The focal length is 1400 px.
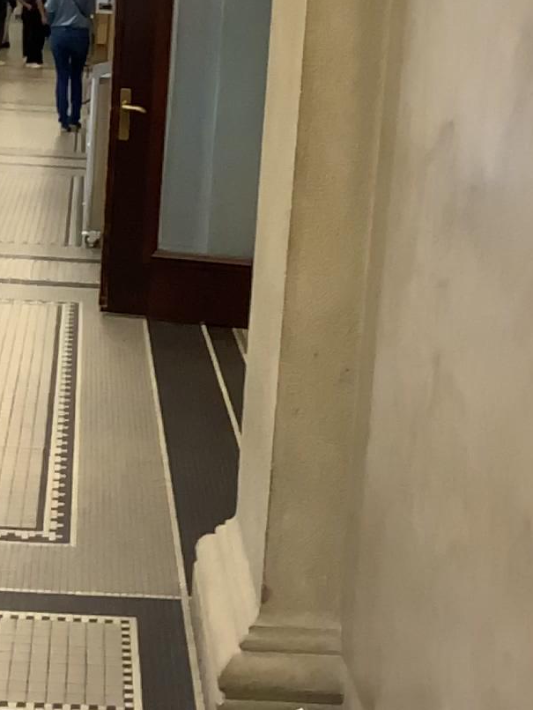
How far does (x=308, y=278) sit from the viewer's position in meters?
3.11

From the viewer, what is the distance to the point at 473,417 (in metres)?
2.18

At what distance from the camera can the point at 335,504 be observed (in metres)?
3.09

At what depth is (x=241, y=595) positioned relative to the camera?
328cm

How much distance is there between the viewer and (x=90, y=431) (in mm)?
4878

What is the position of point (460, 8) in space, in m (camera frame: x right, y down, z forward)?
(0.32, -0.57, 2.30)

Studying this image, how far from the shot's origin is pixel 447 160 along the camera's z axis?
237cm

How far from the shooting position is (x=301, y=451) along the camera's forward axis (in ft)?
10.4

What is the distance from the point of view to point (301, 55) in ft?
9.71

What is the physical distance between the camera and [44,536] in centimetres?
405
